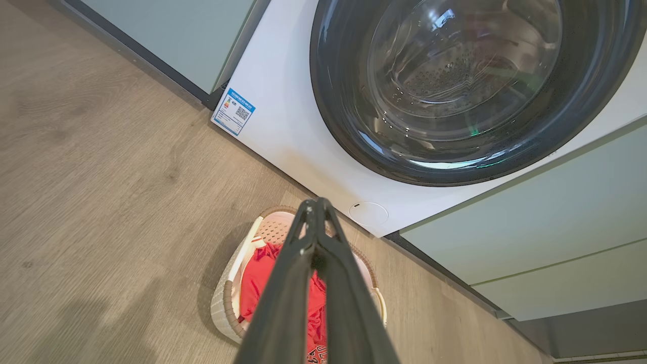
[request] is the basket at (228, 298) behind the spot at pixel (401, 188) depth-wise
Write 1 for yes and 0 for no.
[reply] 0
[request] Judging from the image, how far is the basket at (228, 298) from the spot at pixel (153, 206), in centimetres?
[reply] 26.0 cm
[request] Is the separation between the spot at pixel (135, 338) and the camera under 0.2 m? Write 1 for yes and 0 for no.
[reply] 0
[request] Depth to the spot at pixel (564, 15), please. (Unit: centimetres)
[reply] 33.8 cm
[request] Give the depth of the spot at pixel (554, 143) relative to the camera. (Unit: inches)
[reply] 17.0 in
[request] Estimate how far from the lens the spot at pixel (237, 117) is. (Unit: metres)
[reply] 0.583 m
